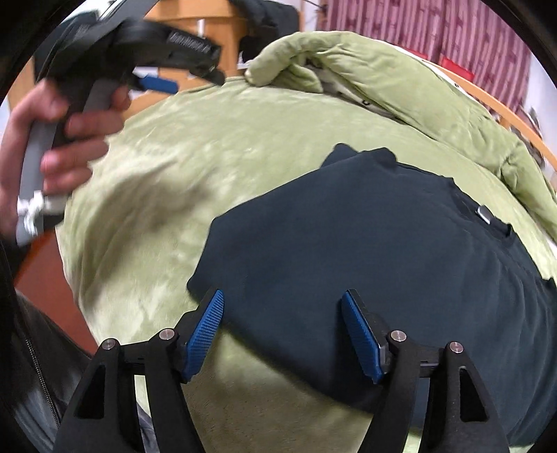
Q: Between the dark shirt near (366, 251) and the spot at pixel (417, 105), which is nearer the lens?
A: dark shirt near (366, 251)
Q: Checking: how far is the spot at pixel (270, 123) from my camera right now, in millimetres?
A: 366
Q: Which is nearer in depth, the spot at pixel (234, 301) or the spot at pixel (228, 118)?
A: spot at pixel (234, 301)
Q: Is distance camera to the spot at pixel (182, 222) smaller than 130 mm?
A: no
